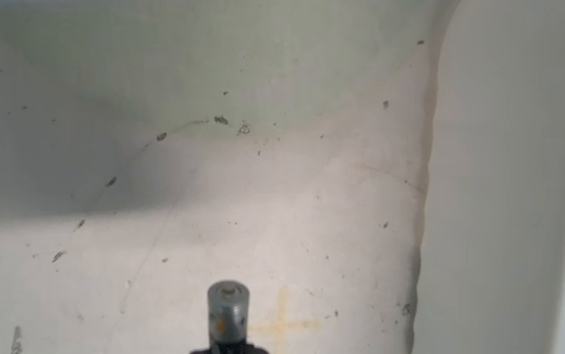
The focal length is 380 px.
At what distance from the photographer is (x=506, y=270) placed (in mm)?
113

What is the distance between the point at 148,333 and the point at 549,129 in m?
0.14

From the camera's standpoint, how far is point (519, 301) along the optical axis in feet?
0.35

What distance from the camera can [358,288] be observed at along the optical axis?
6.39 inches

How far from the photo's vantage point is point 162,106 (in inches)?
4.77

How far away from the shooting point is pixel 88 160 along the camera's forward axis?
0.12 meters

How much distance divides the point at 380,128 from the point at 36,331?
14.1cm

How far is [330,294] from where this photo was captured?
159mm

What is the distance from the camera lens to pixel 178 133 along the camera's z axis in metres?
0.12

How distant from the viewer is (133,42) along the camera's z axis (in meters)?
0.11

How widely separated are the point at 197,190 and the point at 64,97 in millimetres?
53

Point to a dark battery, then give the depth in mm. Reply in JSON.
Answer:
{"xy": [227, 305], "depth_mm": 87}

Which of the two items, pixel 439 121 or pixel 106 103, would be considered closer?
pixel 106 103

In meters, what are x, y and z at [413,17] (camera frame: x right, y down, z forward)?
(0.046, -0.054, 0.139)

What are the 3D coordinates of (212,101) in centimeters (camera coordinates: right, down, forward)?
(-2.5, -2.4, 12.6)

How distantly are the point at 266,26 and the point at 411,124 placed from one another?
0.216 feet

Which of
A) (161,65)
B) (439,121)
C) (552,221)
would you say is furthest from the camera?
(439,121)

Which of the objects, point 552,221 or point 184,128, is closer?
point 552,221
